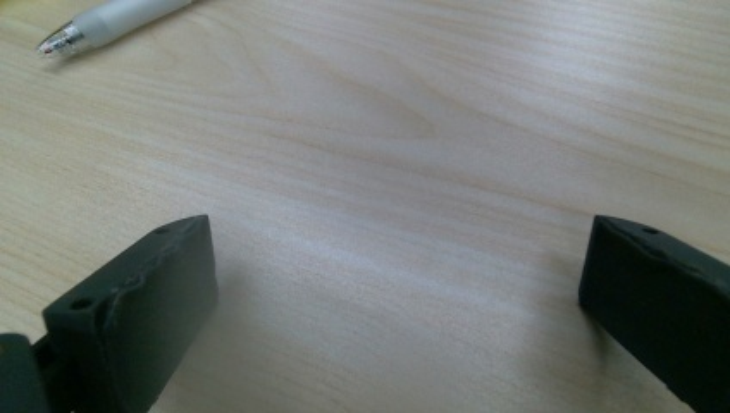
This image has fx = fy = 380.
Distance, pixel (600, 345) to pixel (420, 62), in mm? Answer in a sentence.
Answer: The distance separating pixel (600, 345) and pixel (420, 62) is roughly 103 millimeters.
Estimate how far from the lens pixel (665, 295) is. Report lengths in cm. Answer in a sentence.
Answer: The depth of pixel (665, 295) is 6.5 centimeters.
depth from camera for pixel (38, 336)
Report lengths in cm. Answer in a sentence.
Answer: The camera is separated from pixel (38, 336) by 8.5 centimeters.
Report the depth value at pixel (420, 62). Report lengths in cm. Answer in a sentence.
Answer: Relative to the camera, pixel (420, 62) sits at a depth of 13.4 centimeters.
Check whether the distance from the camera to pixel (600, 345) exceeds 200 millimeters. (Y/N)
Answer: N.
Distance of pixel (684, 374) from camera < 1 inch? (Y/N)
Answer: N.
